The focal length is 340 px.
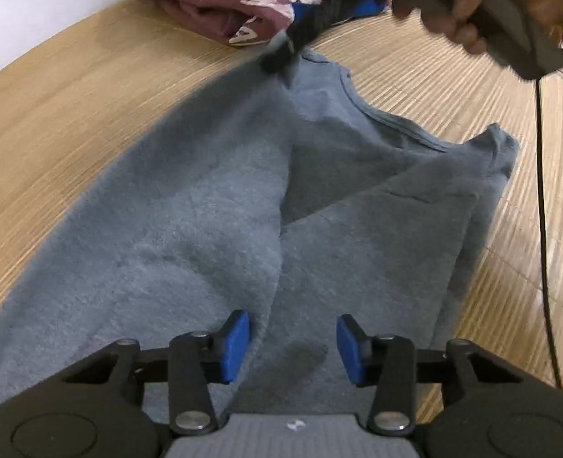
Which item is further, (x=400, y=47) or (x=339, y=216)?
(x=400, y=47)

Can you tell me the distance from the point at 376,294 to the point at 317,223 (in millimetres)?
57

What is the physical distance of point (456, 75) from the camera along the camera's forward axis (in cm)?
35.6

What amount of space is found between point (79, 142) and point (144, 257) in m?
0.166

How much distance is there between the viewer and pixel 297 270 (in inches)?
7.69

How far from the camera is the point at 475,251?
8.19 inches

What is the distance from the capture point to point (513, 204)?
247 mm

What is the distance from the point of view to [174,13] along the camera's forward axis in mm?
396

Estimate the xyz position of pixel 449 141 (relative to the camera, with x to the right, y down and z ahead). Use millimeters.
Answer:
(156, -83, 283)

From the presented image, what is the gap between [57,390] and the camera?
61mm

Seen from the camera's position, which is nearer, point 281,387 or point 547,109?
point 281,387

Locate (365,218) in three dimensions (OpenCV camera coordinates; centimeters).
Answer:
(5.3, -0.7, 21.2)

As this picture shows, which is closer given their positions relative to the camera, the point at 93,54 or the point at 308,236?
the point at 308,236

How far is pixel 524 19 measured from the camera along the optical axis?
14.9 cm

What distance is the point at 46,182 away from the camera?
24.2 centimetres

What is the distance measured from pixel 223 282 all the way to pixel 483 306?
169 millimetres

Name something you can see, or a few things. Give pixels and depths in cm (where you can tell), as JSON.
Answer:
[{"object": "grey-blue shirt", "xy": [218, 207]}, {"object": "black cable", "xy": [540, 189]}, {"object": "wooden table", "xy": [49, 107], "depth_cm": 30.3}]

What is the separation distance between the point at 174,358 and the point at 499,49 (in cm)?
25.4
